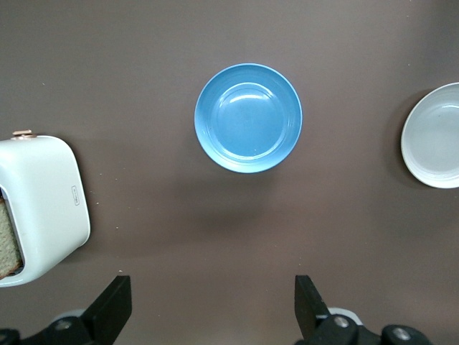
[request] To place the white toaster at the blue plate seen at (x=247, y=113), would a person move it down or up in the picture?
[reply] up
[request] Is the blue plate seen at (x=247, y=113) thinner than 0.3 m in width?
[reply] Yes.
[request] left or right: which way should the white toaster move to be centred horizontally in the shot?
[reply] right
